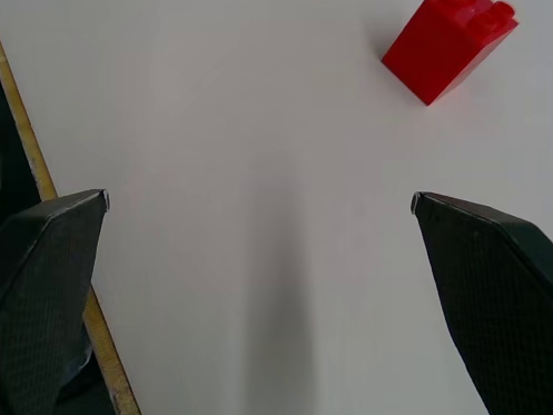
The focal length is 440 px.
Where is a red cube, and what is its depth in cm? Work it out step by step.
Position in the image: (448, 39)
Opposite edges: (419, 7), (477, 64)
Size in the image = sqrt((477 - 419)^2 + (64 - 7)^2) = 81 px
True size ≈ 3.2 cm
Distance from the camera = focal length * true size / size in the image = 440 * 3.2 / 81 = 17.4 cm
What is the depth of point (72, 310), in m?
0.080
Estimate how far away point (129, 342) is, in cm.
12.4
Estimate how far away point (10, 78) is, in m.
0.168
